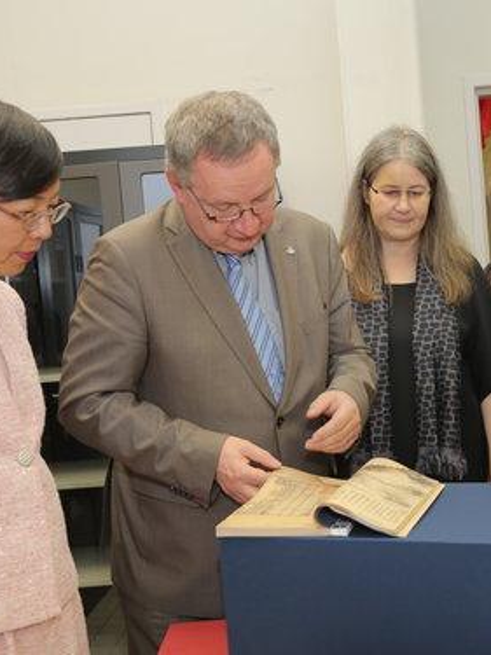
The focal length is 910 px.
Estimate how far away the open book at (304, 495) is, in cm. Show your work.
Edges: (216, 533), (442, 485)
Physical size ≈ 32.4 cm
Size in pixels = √((442 − 216)² + (533 − 485)²) = 231 px
Distance = focal length × physical size ÷ size in pixels = 910 × 32.4 ÷ 231 = 127.6 cm
